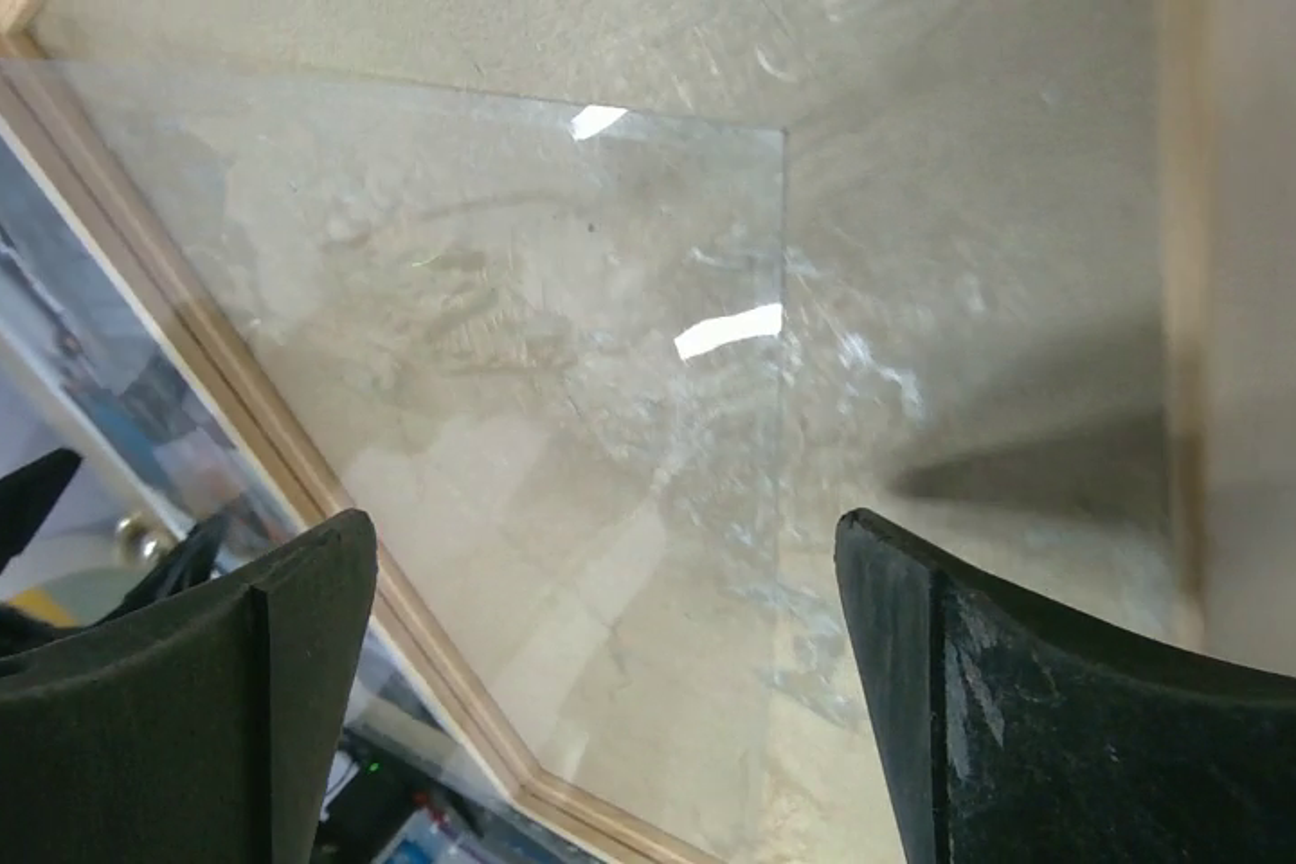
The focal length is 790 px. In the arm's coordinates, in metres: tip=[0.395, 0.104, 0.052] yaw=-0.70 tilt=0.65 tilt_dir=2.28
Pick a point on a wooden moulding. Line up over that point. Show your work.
Wooden moulding: pixel (130, 233)
Going straight down, the gripper lands at: (707, 418)
Offset right in the picture ≈ -0.243 m
Offset up in the picture ≈ -0.034 m, ignoring height (the point only appears above the landing spot because of the viewpoint)
Picture right, in the arm's axes = (cos(yaw), sin(yaw)) = (cos(-0.70), sin(-0.70)) = (0.765, -0.644)
Picture up, in the arm's axes = (-sin(yaw), cos(yaw)) = (0.644, 0.765)
Move = offset right × picture right + offset up × picture up = -0.243 × (0.765, -0.644) + (-0.034) × (0.644, 0.765) = (-0.208, 0.130) m
Target = tip + move = (0.395, 0.104) + (-0.208, 0.130) = (0.187, 0.234) m
Length of the move = √((-0.208)² + 0.130²) = 0.245 m
Lined up before moving (within 0.02 m)? 0.245 ≥ 0.02, so no
